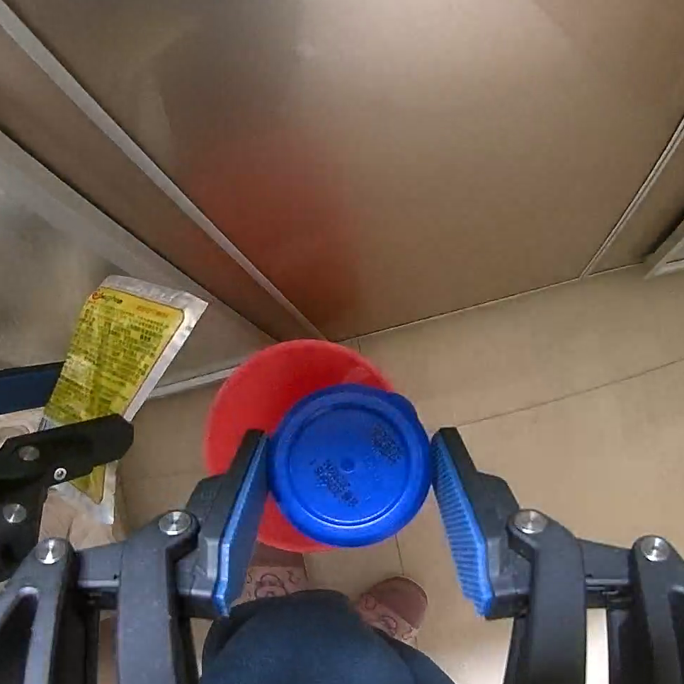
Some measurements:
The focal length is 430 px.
From this photo, how wide is the blue plastic lid @ <350, 466>?
Approximately 3.8 centimeters

how far apart the round red plastic bin @ <287, 371> and the brown slipper @ <394, 605>
Approximately 35.2 centimeters

For the round red plastic bin @ <287, 371> and the blue plastic lid @ <350, 466>, whose distance to the camera is larger?
The round red plastic bin

